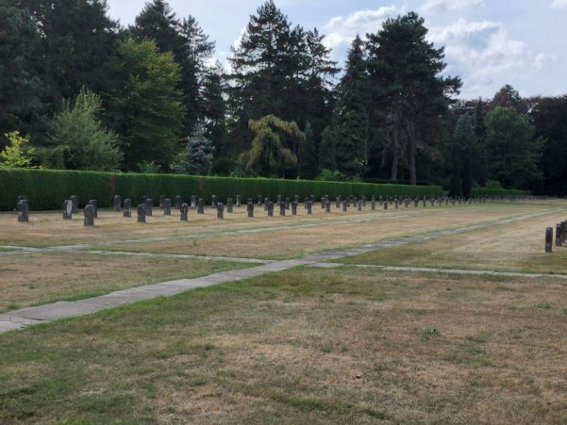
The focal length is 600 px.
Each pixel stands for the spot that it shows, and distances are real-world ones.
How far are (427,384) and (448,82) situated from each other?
75.6 m

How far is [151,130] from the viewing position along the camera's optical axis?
196ft

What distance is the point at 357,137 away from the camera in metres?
67.4

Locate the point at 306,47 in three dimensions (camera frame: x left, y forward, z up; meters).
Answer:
(-3.01, 78.69, 21.84)

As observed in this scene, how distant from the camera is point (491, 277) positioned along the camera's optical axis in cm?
1049

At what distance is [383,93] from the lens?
237 ft

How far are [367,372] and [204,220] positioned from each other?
21610mm

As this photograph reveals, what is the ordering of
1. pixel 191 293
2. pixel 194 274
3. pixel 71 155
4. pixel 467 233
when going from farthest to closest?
pixel 71 155, pixel 467 233, pixel 194 274, pixel 191 293

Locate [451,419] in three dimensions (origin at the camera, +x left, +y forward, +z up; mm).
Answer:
(-1115, 3917, -1377)

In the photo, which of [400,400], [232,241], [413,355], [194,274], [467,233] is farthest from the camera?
[467,233]

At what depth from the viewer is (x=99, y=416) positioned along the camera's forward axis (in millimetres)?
3881

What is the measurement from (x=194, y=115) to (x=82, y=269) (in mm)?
69809

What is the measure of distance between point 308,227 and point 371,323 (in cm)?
1625

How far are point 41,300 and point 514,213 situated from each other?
39.4m

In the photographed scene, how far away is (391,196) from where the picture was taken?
5905cm

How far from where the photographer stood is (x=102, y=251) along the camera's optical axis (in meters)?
13.4

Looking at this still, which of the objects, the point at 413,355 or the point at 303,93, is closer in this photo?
the point at 413,355

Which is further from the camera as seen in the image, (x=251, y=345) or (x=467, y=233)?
(x=467, y=233)

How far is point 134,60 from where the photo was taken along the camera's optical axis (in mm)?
59262

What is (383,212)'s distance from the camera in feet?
125

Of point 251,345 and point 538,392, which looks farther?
point 251,345

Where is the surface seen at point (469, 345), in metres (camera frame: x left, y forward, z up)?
(-1.81, 5.74, -1.30)

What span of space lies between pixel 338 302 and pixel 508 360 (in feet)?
9.82
